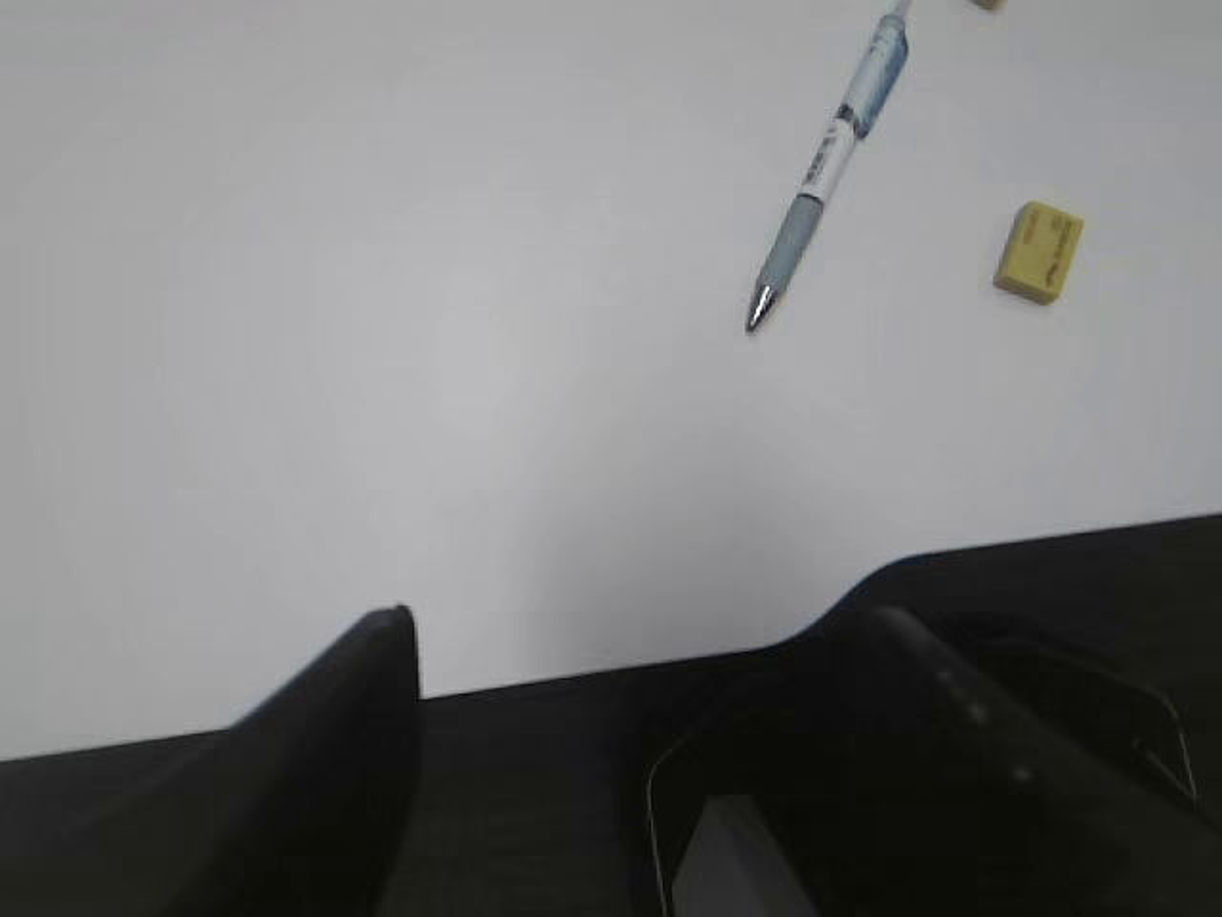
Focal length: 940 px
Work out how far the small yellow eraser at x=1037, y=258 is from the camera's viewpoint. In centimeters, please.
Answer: roughly 34.2 centimetres
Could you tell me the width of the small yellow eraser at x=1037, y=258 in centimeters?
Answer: roughly 2.3 centimetres
